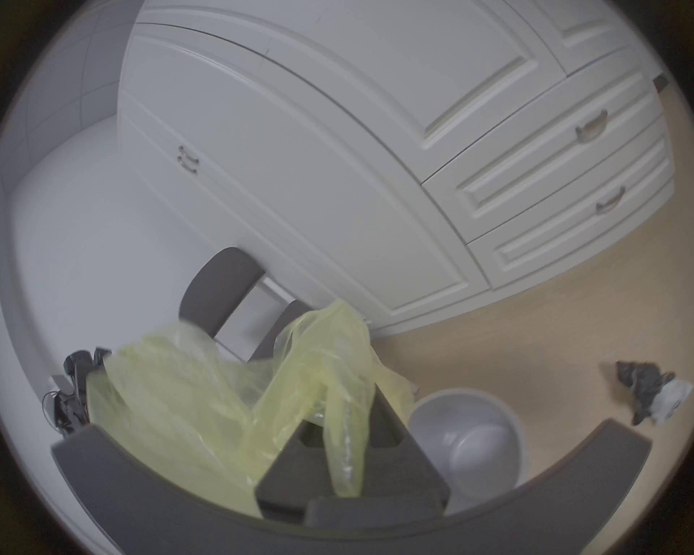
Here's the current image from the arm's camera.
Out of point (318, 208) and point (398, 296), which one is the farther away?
That's point (398, 296).
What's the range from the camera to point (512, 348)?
374 mm, roughly.
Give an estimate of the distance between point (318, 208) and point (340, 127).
Approximately 204 mm.
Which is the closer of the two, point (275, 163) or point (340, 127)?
It looks like point (340, 127) is nearer.
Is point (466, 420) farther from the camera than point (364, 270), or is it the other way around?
Point (364, 270) is more distant.
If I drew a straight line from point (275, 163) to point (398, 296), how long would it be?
About 531 mm.
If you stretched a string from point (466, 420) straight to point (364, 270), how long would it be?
They're about 465 mm apart.
